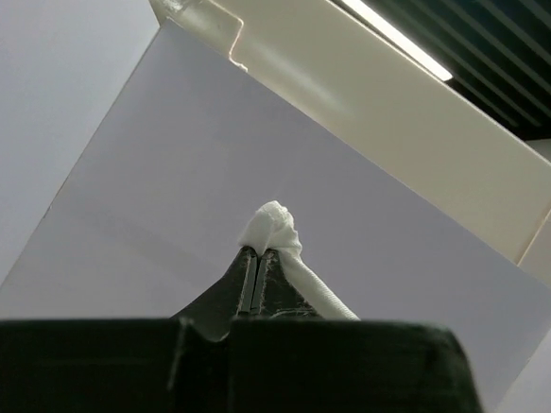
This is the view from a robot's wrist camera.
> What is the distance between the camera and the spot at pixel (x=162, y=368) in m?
Approx. 0.036 m
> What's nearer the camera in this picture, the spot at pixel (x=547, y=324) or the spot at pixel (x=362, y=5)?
The spot at pixel (x=547, y=324)
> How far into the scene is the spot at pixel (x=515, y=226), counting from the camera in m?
Approx. 1.030 m
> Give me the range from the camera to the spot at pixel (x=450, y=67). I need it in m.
Approx. 3.588 m
